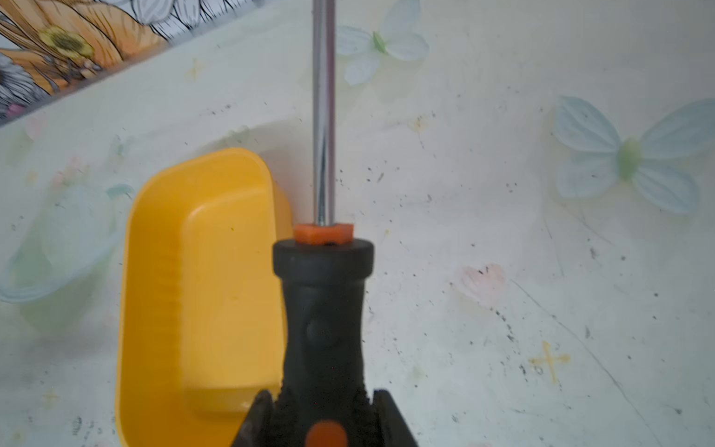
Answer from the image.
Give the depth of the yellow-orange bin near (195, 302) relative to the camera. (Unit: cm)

31.6 centimeters.

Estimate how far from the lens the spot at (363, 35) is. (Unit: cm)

33.4 centimeters.

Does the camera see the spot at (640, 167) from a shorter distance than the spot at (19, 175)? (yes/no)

Yes.

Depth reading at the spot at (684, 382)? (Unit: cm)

22.4 centimeters.

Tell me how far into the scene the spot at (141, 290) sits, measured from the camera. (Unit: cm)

28.3 centimeters.

